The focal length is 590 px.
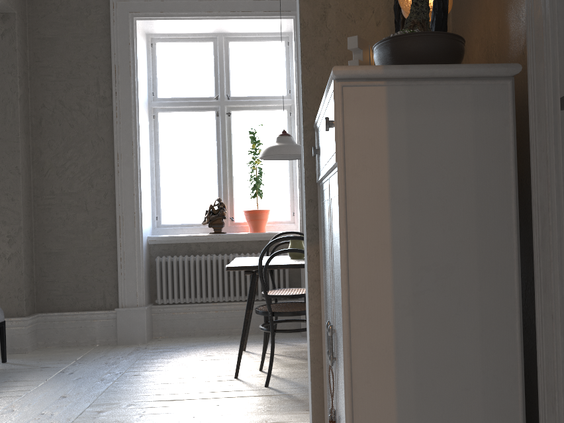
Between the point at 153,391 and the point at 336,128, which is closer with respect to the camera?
the point at 336,128

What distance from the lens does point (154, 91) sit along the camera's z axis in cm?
553

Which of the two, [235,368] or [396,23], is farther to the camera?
[235,368]

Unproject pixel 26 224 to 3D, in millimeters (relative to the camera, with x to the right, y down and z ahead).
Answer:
(-2101, 110, 4997)

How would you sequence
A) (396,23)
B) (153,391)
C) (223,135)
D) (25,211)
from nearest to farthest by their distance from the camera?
(396,23) < (153,391) < (25,211) < (223,135)

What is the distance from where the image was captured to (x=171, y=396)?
3483mm

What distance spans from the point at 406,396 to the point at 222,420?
6.96 ft

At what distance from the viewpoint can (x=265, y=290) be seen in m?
3.60

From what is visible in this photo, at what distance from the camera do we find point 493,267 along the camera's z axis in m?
1.08

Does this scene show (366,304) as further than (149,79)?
No

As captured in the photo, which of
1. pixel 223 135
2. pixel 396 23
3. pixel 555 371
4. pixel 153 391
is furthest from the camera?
pixel 223 135

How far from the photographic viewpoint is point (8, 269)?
16.1 feet

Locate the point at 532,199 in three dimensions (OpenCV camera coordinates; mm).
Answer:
(469, -22, 1070)

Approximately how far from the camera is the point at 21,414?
329 cm

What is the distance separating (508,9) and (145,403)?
288 cm

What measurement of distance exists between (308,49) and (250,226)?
365 cm

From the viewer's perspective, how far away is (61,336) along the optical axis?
16.7ft

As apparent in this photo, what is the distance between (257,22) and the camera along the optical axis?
523cm

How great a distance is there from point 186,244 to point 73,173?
44.1 inches

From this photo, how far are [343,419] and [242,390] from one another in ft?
7.97

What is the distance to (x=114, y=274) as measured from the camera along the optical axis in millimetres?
5109

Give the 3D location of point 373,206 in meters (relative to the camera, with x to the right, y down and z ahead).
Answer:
(0.17, -0.01, 1.09)

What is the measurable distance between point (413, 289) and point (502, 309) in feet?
0.58
